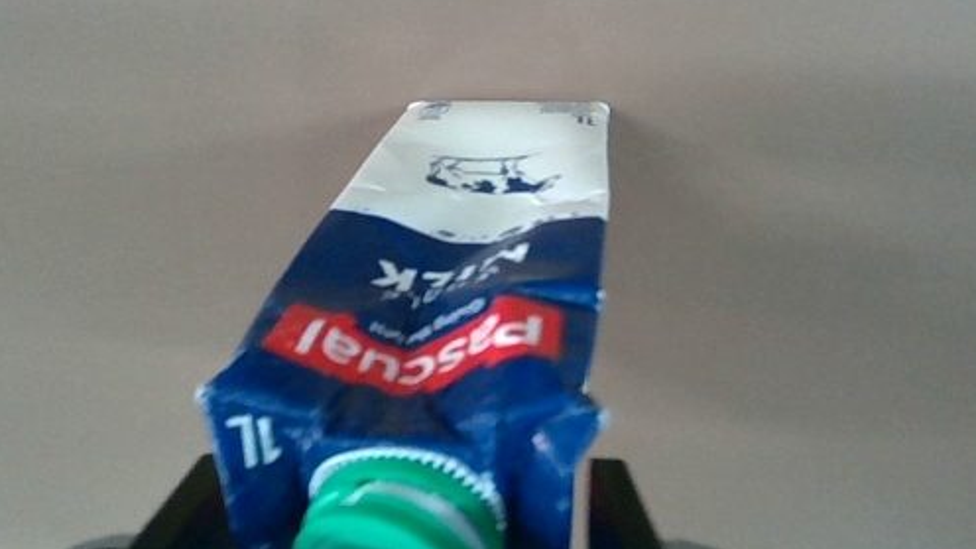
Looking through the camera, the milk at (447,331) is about 139 millimeters away.
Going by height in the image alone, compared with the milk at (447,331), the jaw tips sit lower.
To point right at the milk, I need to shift 7 millimeters right and 41 millimeters up.
